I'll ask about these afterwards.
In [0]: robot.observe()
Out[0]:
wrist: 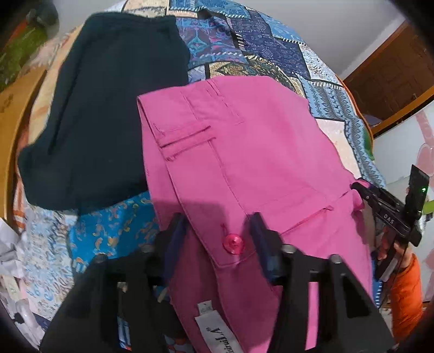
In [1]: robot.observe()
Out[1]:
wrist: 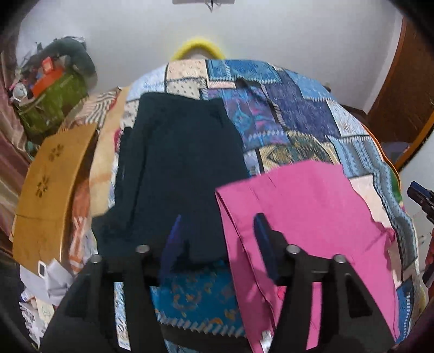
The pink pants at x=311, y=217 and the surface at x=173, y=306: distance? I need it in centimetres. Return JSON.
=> {"result_cm": 22.7}
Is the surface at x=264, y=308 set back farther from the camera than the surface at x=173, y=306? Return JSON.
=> {"result": false}
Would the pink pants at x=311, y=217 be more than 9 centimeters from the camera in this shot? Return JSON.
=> {"result": true}
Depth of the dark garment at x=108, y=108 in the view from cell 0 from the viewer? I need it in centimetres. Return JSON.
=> {"result_cm": 14.9}
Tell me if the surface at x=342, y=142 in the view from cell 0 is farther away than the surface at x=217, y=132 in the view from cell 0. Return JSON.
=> {"result": true}
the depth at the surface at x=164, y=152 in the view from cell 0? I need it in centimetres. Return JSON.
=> {"result_cm": 12.5}
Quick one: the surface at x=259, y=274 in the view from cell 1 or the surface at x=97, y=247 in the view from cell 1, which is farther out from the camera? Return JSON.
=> {"result": "surface at x=97, y=247 in the view from cell 1"}
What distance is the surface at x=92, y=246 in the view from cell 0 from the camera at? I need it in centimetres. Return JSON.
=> {"result_cm": 13.5}
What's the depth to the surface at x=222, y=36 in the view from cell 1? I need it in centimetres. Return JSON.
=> {"result_cm": 89.7}
